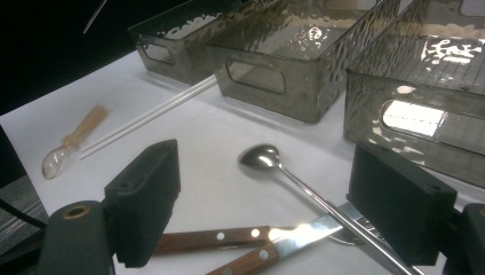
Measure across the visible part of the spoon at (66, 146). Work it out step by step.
Real size ≈ 12.3 cm
Endpoints: (43, 175), (99, 106)
Apparent size = sqrt((99 - 43)^2 + (175 - 106)^2) = 89 px
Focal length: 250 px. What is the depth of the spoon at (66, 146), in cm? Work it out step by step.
Distance from the camera = focal length * real size / apparent size = 250 * 12.3 / 89 = 34.6 cm
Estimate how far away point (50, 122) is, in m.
0.40
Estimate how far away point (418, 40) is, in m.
0.35
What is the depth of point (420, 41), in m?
0.35
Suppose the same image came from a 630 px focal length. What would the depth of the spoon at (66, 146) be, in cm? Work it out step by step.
Distance from the camera = focal length * real size / apparent size = 630 * 12.3 / 89 = 87.1 cm
